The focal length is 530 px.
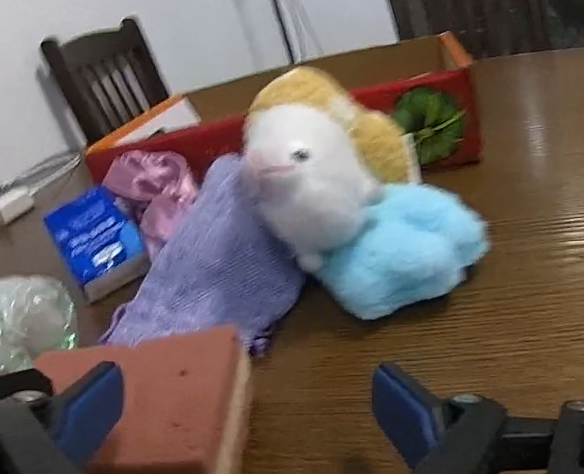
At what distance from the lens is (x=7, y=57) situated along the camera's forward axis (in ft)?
2.936

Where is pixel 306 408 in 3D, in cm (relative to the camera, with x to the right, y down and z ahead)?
(0.6, 6.7, 19.9)

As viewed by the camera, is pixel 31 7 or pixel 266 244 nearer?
pixel 266 244

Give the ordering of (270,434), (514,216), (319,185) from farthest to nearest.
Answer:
(514,216) → (319,185) → (270,434)

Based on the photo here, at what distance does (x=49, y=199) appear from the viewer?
2.091ft

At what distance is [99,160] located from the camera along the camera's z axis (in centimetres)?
43.1

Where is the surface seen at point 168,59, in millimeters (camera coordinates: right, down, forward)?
(-368, -542, 1499)

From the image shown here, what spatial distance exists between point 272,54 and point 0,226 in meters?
1.679

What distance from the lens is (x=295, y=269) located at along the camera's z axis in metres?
0.271

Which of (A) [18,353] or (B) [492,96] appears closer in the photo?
(A) [18,353]

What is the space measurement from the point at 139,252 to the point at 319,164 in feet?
0.528

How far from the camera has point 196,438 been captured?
151 mm

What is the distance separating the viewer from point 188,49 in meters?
1.618

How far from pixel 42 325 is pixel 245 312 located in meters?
0.110

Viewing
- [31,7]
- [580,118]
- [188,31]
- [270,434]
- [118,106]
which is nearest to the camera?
[270,434]

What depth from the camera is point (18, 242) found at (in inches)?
20.07

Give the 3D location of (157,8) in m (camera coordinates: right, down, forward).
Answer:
(-0.398, -0.704, 1.459)

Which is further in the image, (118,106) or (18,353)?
(118,106)

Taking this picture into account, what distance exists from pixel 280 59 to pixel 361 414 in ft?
6.737

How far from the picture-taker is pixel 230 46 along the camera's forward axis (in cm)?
192.7

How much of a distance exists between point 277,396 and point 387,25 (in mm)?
1981

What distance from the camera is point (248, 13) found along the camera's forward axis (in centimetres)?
200.0

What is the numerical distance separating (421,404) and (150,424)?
0.321 feet
